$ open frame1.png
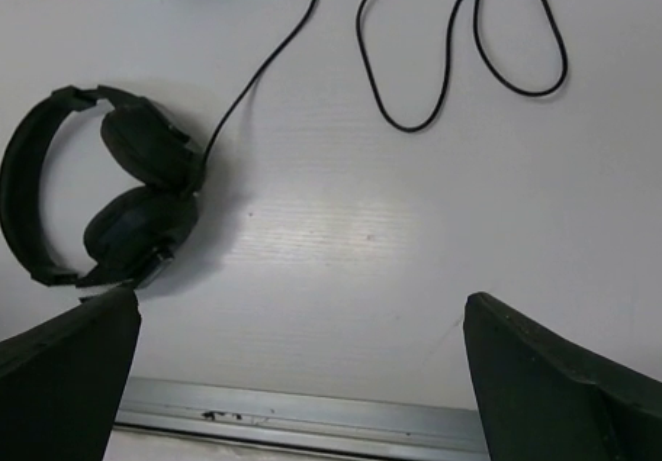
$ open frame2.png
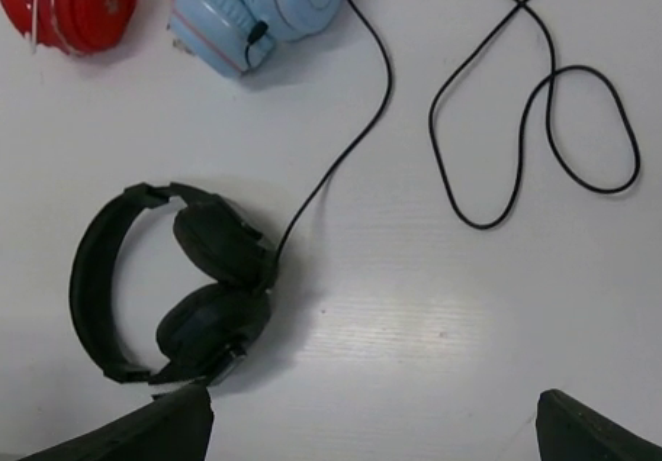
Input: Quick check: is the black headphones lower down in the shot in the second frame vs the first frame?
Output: Yes.
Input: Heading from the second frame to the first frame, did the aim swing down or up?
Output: Down.
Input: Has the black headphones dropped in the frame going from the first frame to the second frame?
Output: Yes.
